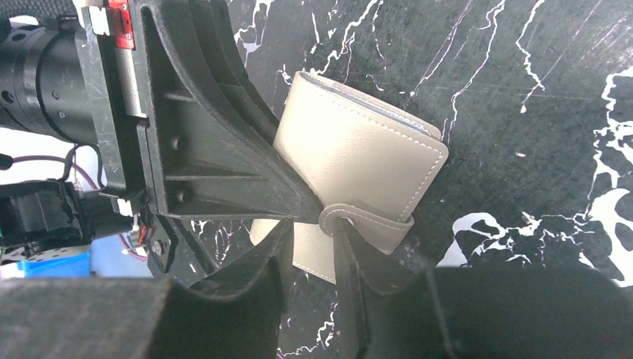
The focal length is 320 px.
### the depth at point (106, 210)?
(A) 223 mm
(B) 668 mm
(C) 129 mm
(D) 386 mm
D

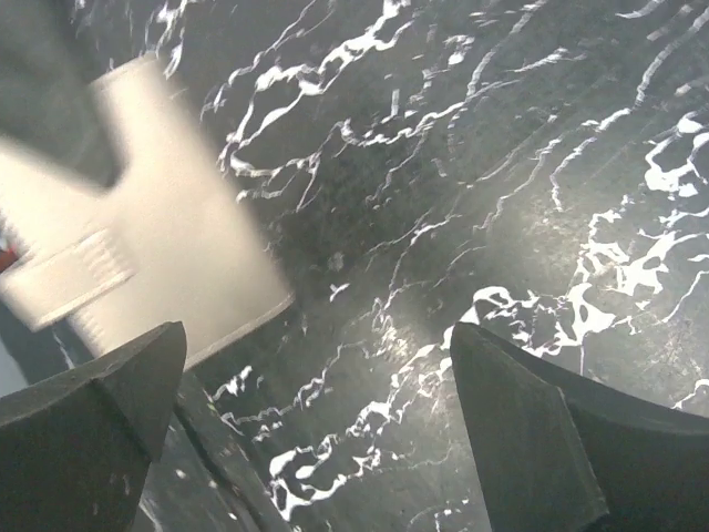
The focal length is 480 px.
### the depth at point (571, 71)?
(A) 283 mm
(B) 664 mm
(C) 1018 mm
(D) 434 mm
A

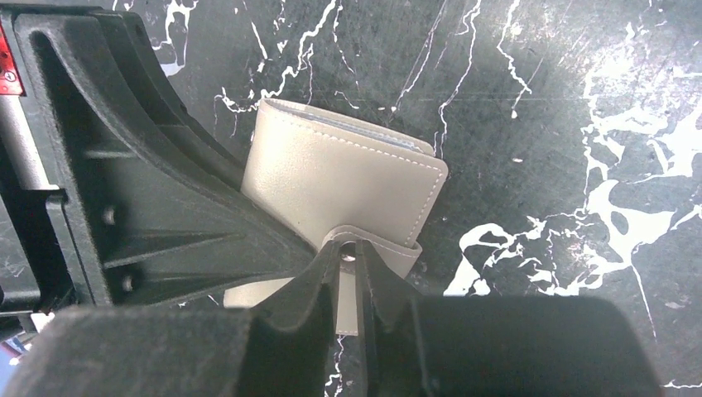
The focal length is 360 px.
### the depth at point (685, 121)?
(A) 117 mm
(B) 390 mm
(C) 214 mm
A

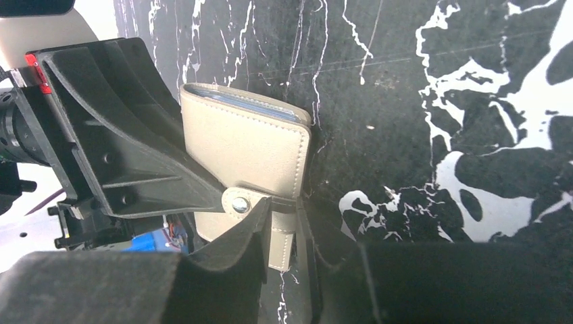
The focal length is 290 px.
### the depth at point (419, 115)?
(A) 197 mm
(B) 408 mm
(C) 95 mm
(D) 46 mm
C

